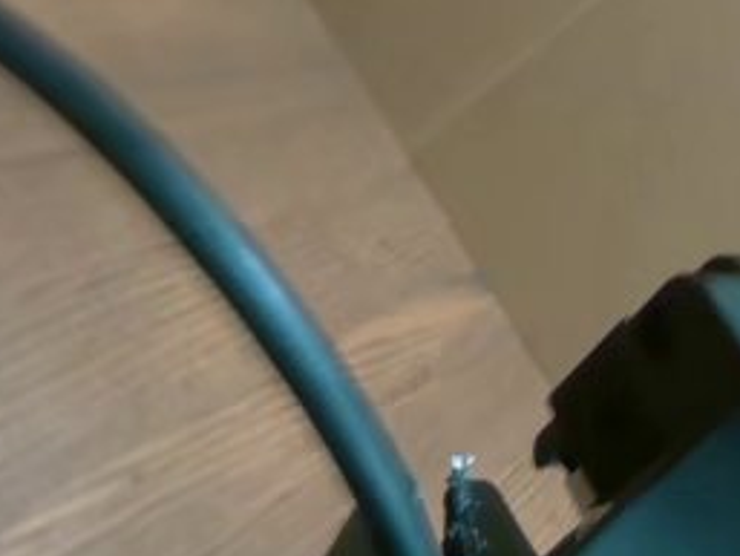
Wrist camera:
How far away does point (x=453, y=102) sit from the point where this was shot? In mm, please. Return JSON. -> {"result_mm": 916}
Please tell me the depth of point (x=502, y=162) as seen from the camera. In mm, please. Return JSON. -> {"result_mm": 901}
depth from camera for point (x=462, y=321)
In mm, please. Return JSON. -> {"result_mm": 881}
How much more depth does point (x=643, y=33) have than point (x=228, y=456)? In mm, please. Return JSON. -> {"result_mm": 166}
